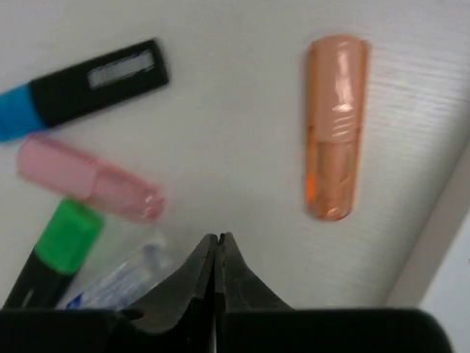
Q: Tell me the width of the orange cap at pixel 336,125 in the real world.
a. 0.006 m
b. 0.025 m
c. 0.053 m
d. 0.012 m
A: b. 0.025 m
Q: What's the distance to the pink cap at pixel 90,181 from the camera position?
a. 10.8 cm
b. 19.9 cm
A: b. 19.9 cm
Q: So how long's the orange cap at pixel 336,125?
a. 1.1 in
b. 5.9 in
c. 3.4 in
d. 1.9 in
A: c. 3.4 in
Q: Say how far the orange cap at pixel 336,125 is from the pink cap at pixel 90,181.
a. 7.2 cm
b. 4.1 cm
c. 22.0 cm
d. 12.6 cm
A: d. 12.6 cm
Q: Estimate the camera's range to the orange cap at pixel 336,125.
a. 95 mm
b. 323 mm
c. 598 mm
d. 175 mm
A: d. 175 mm
